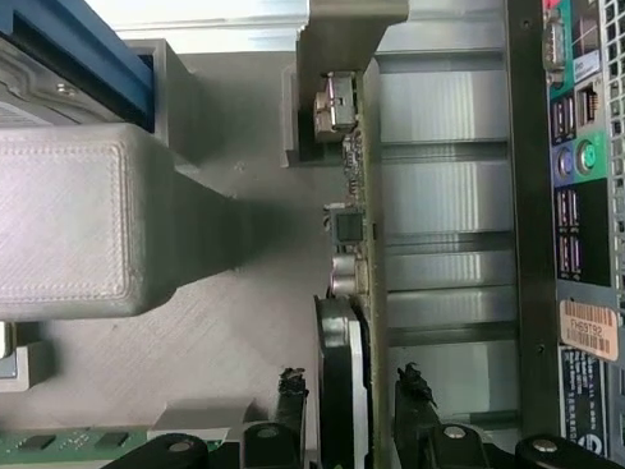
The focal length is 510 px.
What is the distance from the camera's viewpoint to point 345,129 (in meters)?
0.14

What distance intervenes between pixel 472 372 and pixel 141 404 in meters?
0.14

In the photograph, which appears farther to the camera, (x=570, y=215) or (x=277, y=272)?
(x=277, y=272)

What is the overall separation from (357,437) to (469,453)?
47 mm

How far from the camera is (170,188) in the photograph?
84 millimetres

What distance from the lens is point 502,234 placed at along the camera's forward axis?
0.22 metres

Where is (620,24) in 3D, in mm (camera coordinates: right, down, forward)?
(96, -66, 154)

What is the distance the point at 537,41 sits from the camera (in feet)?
0.65

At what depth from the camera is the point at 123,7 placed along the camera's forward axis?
21.9 cm

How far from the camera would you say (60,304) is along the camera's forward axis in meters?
0.07

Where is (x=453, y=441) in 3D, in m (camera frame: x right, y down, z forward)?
(0.028, 0.042, 0.099)

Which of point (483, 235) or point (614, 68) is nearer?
point (614, 68)

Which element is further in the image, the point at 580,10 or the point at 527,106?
the point at 527,106

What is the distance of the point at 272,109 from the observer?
21.4cm

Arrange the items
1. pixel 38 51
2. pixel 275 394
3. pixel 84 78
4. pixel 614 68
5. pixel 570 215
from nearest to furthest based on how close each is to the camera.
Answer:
pixel 38 51, pixel 84 78, pixel 614 68, pixel 570 215, pixel 275 394

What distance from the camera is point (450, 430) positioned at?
0.10 metres

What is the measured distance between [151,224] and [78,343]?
0.16 m

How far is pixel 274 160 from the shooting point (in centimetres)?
21.4

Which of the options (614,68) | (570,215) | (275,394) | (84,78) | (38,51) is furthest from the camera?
(275,394)

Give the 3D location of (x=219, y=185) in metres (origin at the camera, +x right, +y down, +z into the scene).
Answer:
(-0.039, -0.020, 0.214)

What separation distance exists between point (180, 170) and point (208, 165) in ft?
0.04

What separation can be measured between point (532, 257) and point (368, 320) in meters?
0.10
